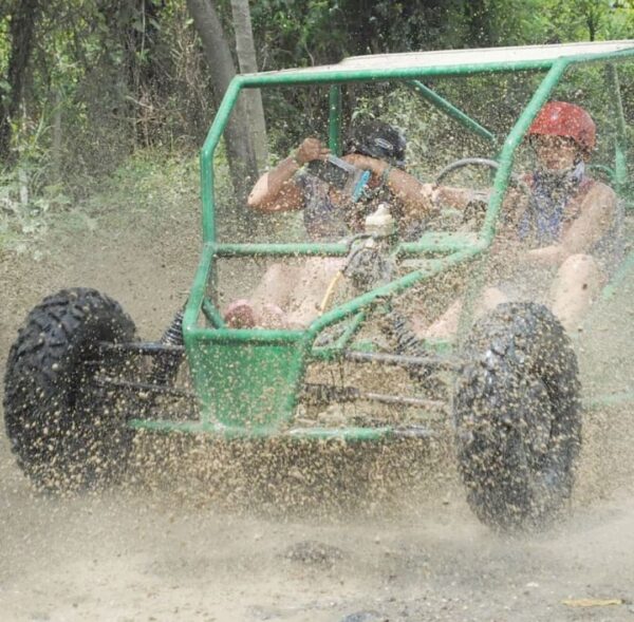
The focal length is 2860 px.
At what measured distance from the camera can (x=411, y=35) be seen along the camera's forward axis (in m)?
23.0

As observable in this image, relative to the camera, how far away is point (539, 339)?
9.23m

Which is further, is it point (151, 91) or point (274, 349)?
point (151, 91)

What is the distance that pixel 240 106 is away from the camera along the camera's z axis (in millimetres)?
19641

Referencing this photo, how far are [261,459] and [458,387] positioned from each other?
118cm

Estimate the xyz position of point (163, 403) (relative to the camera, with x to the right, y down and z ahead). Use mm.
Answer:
(-573, 346, 10664)

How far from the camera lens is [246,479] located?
10.00 meters

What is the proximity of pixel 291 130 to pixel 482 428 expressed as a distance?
47.7ft

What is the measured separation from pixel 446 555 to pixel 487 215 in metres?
1.48

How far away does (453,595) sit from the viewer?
8109mm

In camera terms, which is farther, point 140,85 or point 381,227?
point 140,85

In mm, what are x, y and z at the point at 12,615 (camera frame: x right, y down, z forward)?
(-851, 850, 7996)

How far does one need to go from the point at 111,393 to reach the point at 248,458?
85 centimetres

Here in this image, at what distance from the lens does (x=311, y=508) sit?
9969 millimetres

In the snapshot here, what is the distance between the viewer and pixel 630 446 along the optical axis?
11086mm

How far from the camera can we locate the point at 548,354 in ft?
30.5

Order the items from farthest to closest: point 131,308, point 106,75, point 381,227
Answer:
point 106,75, point 131,308, point 381,227

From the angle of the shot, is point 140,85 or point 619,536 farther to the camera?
point 140,85

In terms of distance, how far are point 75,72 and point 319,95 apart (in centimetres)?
263

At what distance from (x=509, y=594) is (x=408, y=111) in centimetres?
1295

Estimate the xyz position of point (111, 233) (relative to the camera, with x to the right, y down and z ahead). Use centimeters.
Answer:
(-135, -51, 1886)

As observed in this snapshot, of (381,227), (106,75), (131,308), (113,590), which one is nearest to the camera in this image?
(113,590)

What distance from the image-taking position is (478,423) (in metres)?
8.81
